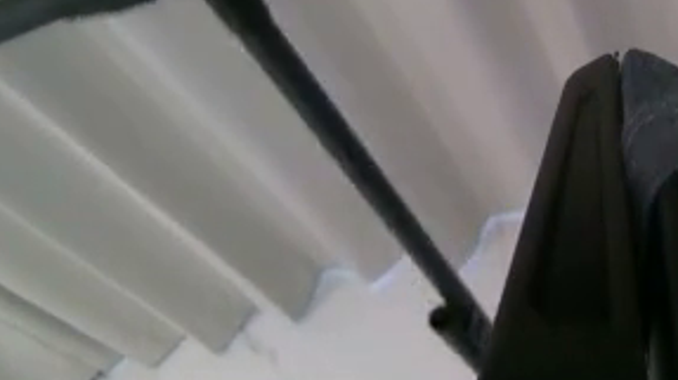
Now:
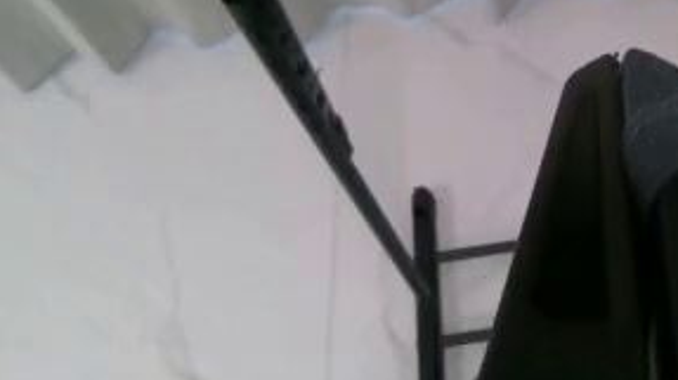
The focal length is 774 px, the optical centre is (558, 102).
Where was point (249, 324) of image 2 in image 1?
out of view
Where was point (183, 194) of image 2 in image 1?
out of view
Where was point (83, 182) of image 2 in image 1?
out of view
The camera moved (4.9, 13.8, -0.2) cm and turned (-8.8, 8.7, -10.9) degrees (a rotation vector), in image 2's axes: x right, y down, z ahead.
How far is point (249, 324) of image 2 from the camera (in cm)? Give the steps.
Match in image 1: out of view, so can't triangulate
Depth ≈ 123.4 cm
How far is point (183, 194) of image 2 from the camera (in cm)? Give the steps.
Match in image 1: out of view, so can't triangulate
Depth ≈ 136.9 cm
